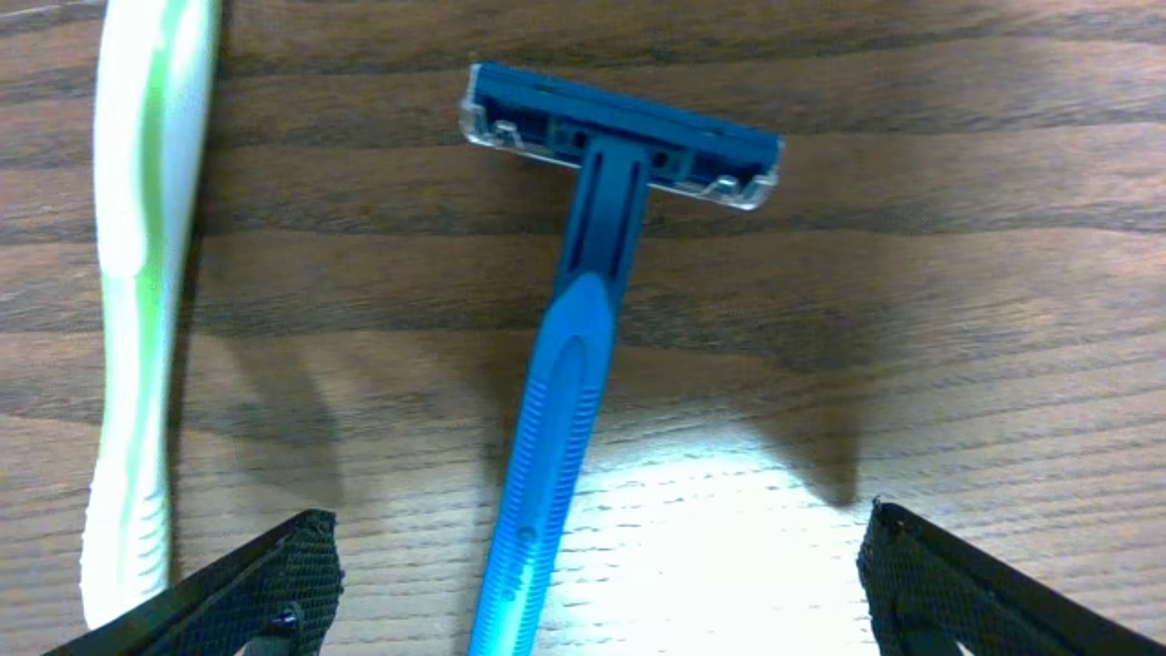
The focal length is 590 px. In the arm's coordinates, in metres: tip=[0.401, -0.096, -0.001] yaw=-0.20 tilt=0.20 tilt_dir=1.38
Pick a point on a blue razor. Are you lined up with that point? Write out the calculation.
Blue razor: at (569, 347)
Spot straight below the gripper: (582, 510)
Offset right in the image ≈ -0.002 m
Offset up in the image ≈ 0.035 m
Image right, in the arm's axes = (cos(yaw), sin(yaw)) = (cos(-0.20), sin(-0.20)) = (0.980, -0.199)
Image up, in the arm's axes = (-sin(yaw), cos(yaw)) = (0.199, 0.980)
Move = offset right × image right + offset up × image up = -0.002 × (0.980, -0.199) + 0.035 × (0.199, 0.980) = (0.005, 0.035) m
New position = tip + move = (0.401, -0.096) + (0.005, 0.035) = (0.406, -0.061) m
Distance to move = √(0.005² + 0.035²) = 0.035 m
Lined up (within 0.02 m)? 0.035 ≥ 0.02, so no
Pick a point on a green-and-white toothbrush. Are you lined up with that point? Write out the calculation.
Green-and-white toothbrush: at (141, 290)
Spot straight below the gripper: (582, 510)
Offset right in the image ≈ -0.063 m
Offset up in the image ≈ 0.040 m
Image right, in the arm's axes = (cos(yaw), sin(yaw)) = (cos(-0.20), sin(-0.20)) = (0.980, -0.199)
Image up, in the arm's axes = (-sin(yaw), cos(yaw)) = (0.199, 0.980)
Move = offset right × image right + offset up × image up = -0.063 × (0.980, -0.199) + 0.040 × (0.199, 0.980) = (-0.054, 0.052) m
New position = tip + move = (0.401, -0.096) + (-0.054, 0.052) = (0.347, -0.044) m
Distance to move = √((-0.054)² + 0.052²) = 0.075 m
Lined up (within 0.02 m)? 0.075 ≥ 0.02, so no
